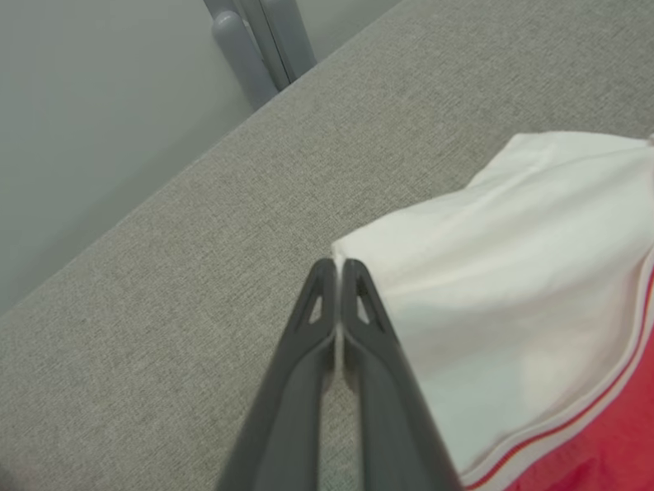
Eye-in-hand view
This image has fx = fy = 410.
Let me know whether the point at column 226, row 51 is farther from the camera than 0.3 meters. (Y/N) Y
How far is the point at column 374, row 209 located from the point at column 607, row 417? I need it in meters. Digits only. 0.134
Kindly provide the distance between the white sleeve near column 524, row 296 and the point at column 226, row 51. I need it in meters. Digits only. 0.466
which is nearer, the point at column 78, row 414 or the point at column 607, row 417 point at column 607, row 417
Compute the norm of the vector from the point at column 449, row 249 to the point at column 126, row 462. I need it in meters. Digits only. 0.177
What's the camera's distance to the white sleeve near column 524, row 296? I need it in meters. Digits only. 0.158
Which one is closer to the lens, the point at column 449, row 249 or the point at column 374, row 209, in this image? point at column 449, row 249
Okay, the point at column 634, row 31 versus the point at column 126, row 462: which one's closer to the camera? point at column 126, row 462
